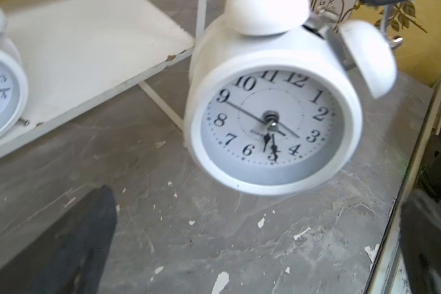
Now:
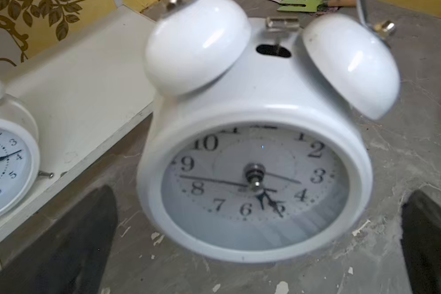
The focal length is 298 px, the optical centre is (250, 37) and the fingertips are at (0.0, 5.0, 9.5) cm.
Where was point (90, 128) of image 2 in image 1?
[71, 86]
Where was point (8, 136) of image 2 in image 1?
[0, 71]
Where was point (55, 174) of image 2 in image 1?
[31, 122]
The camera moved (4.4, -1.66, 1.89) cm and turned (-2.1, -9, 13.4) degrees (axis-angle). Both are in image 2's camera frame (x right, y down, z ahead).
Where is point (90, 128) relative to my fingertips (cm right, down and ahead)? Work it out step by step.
In image 1: (71, 86)
Lens distortion: small
Corrected for the turn = (71, 86) rotated by (2.1, 9, -13.4) degrees = (144, 104)
Parallax in x = 144 - 90 = 54 px
Pixels from centre = 144 - 250 = -106 px
Depth = (focal length · move right - pixels from centre · move ahead) / parallax = (298 · 4.4 - (-106) · 1.89) / 54 = (1311.2 - (-200.34)) / 54 = 1511.54 / 54 = 28.0 cm
Right of the camera ≈ -15.1 cm
Down from the camera ≈ 8.1 cm
Offset = (right, down, depth) - fingertips = (-15.1, 8.1, 28.0) - (0.0, 5.0, 9.5) = (-15.1, 3.1, 18.5) cm
Between the fingers? no
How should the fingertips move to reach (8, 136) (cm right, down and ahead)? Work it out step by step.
In image 1: (0, 71)
Lens distortion: small
Corrected for the turn = (0, 71) rotated by (2.1, 9, -13.4) degrees = (83, 103)
Parallax in x = 83 - 8 = 75 px
Pixels from centre = 83 - 250 = -167 px
Depth = (focal length · move right - pixels from centre · move ahead) / parallax = (298 · 4.4 - (-167) · 1.89) / 75 = (1311.2 - (-315.63)) / 75 = 1626.83 / 75 = 21.7 cm
Right of the camera ≈ -17.7 cm
Down from the camera ≈ 6.8 cm
Offset = (right, down, depth) - fingertips = (-17.7, 6.8, 21.7) - (0.0, 5.0, 9.5) = (-17.7, 1.8, 12.2) cm
Between the fingers? no
